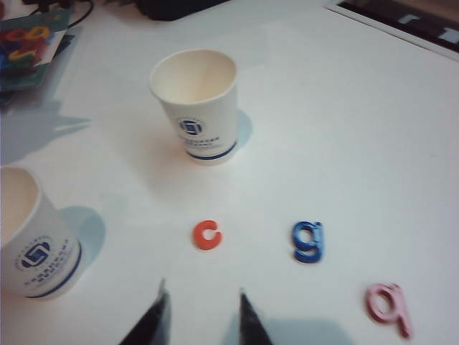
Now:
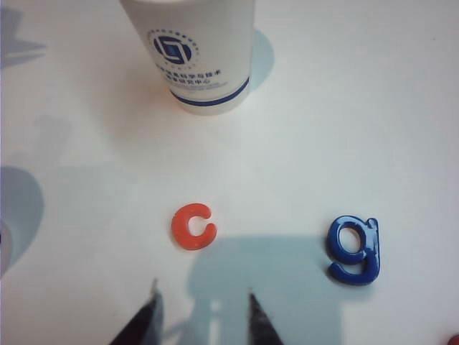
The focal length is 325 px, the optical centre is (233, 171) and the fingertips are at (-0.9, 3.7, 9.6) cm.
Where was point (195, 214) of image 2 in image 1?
[207, 227]
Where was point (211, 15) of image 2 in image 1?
[214, 108]
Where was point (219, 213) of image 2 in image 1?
[223, 226]
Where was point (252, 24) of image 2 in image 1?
[236, 106]
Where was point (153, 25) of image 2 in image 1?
[180, 114]
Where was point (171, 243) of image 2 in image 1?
[192, 246]
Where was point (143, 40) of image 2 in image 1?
[171, 123]
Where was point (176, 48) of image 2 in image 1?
[193, 126]
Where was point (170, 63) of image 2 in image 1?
[188, 134]
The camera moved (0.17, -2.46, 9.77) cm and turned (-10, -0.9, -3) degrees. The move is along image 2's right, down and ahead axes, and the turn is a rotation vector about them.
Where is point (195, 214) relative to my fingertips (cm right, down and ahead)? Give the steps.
Same point in image 1: (207, 227)
Lens distortion: small
With the camera's turn undone = (207, 227) rotated by (10, 0.9, 3) degrees = (211, 168)
Shift in y = 168 − 214 = -46 px
Pixels from centre = 168 − 171 = -3 px
Depth = (focal length × move down − pixels from centre × move ahead) ÷ shift = (325 × (-2.46) − (-3) × 9.77) ÷ (-46) = (-799.5 − (-29.31)) ÷ (-46) = -770.19 ÷ (-46) = 16.7 cm
Right of the camera = (x − centre x) × depth ÷ focal length = (195 − 233) × 16.7 ÷ 325 = -2.0 cm
Down from the camera = (y − centre y) × depth ÷ focal length = (214 − 171) × 16.7 ÷ 325 = 2.2 cm
Offset = (right, down, depth) − fingertips = (-2.0, 2.2, 16.7) − (-0.9, 3.7, 9.6) = (-1.1, -1.5, 7.1) cm
Between the fingers? no
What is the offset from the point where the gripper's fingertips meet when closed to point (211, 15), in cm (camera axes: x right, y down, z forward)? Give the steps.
Same point in image 1: (214, 108)
Lens distortion: small
With the camera's turn undone = (214, 108) rotated by (10, 0.9, 3) degrees = (223, 46)
Shift in y = 46 − 15 = 31 px
Pixels from centre = 46 − 171 = -125 px
Depth = (focal length × move down − pixels from centre × move ahead) ÷ shift = (325 × (-2.46) − (-125) × 9.77) ÷ 31 = (-799.5 − (-1221.25)) ÷ 31 = 421.75 ÷ 31 = 13.6 cm
Right of the camera = (x − centre x) × depth ÷ focal length = (211 − 233) × 13.6 ÷ 325 = -0.9 cm
Down from the camera = (y − centre y) × depth ÷ focal length = (15 − 171) × 13.6 ÷ 325 = -6.5 cm
Offset = (right, down, depth) − fingertips = (-0.9, -6.5, 13.6) − (-0.9, 3.7, 9.6) = (0.0, -10.2, 4.0) cm
Between the fingers? no
